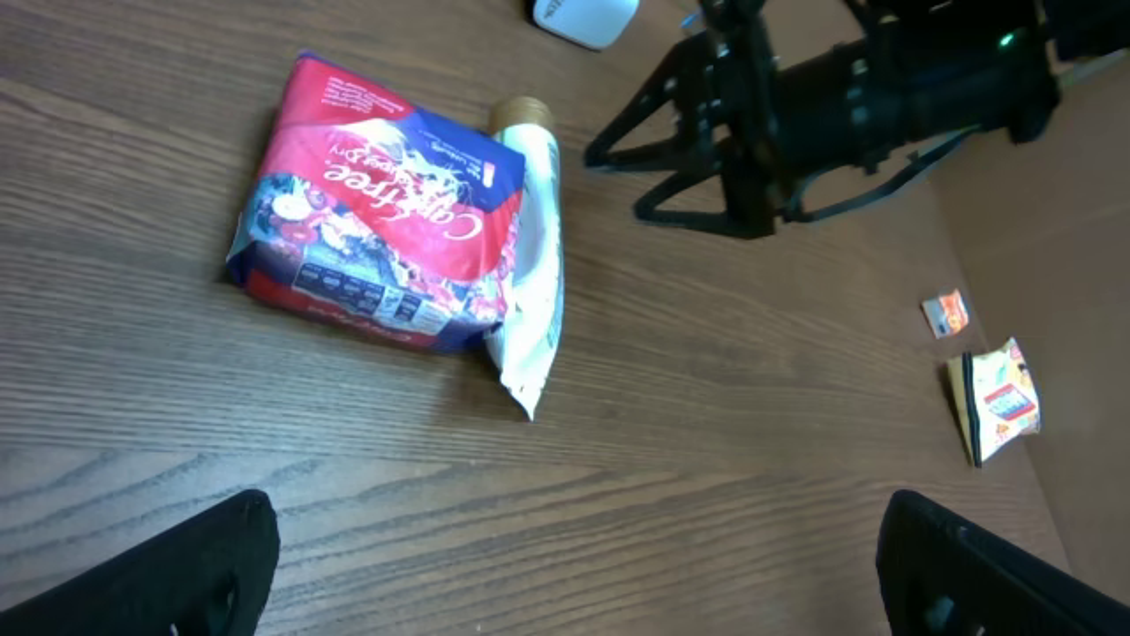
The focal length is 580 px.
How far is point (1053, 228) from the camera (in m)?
0.763
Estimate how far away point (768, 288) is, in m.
0.557
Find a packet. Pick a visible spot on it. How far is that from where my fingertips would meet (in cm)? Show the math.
Where the fingertips would meet: at (561, 521), depth ≈ 9.5 cm
Packet: at (378, 230), depth ≈ 27.8 cm
Ahead = object depth − fingertip depth = 27.8 − 9.5 = 18.3 cm
Right of the fingertips ≈ -9.0 cm
Down from the fingertips ≈ -7.6 cm
Straight-line distance = √(ahead² + right² + down²) = √(18.3² + (-9.0)² + (-7.6)²) = 21.8 cm
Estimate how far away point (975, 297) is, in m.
0.836
